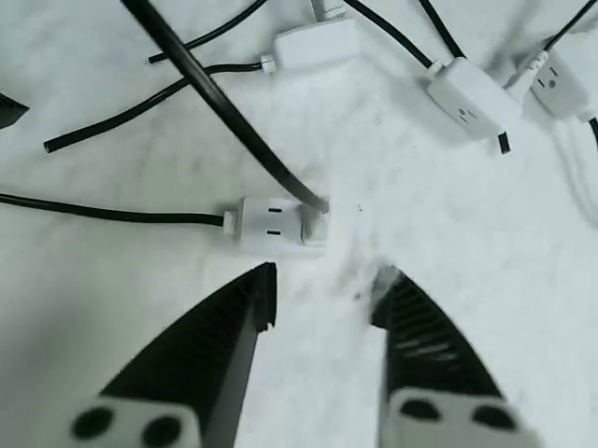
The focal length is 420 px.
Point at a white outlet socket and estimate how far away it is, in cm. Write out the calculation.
Position in the image: (268, 225)
Opposite edges: (223, 225), (326, 228)
Apparent size = √((326 - 223)² + (228 - 225)²) = 103 px
Actual size ≈ 5.5 cm
Distance from the camera = focal length × actual size / apparent size = 420 × 5.5 / 103 = 22.4 cm
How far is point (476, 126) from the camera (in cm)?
25.2
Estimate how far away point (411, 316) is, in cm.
10.8
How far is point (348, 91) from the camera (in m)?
0.266
